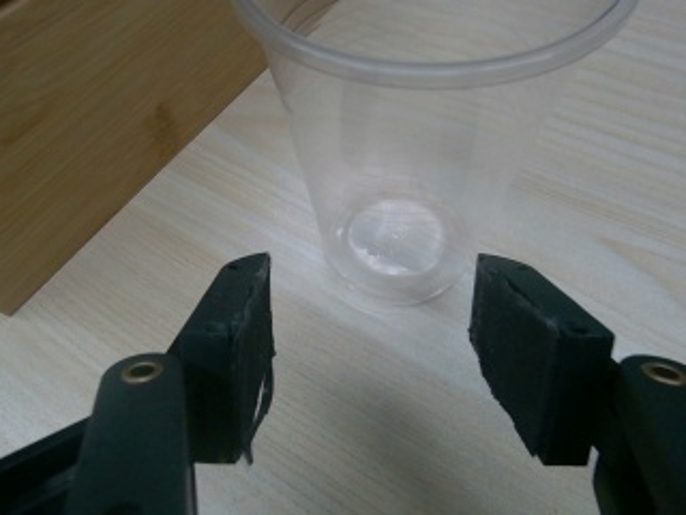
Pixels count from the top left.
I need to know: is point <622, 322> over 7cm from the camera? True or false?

True

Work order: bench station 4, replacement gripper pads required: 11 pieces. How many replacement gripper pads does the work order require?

11 pieces.

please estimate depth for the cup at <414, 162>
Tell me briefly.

The camera is 8.4cm from the cup at <414, 162>.

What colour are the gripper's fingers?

Black or very dark.

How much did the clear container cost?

Can't tell from the photo.

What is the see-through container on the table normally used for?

It is normally used for holding drinks.

